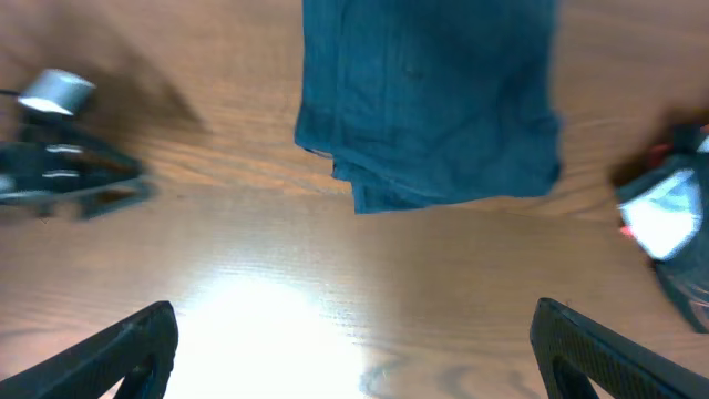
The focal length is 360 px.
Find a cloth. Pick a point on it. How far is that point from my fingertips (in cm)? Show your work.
Where the fingertips would meet: pixel (350, 329), depth ≈ 9.5 cm
Cloth: pixel (429, 116), depth ≈ 37.0 cm
Forward = object depth − fingertip depth = 37.0 − 9.5 = 27.5 cm
Right of the fingertips ≈ 8.0 cm
Down from the fingertips ≈ -11.8 cm
Straight-line distance = √(forward² + right² + down²) = √(27.5² + 8.0² + (-11.8)²) = 31.0 cm
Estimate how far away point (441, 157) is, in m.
0.362
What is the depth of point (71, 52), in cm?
41.6
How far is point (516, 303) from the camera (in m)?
0.415
